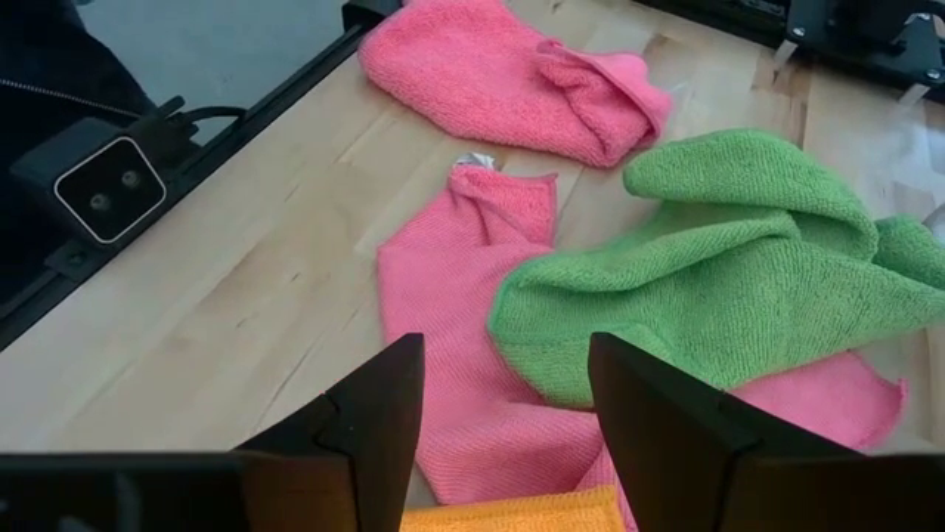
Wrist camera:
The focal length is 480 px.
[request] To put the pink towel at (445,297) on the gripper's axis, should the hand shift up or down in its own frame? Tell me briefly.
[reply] It's down in the gripper's frame.
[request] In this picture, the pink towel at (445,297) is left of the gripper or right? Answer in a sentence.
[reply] The pink towel at (445,297) is positioned to the gripper's left.
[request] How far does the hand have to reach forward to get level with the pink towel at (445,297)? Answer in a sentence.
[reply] The approach depth from the fingertips to the pink towel at (445,297) is about 123 millimeters.
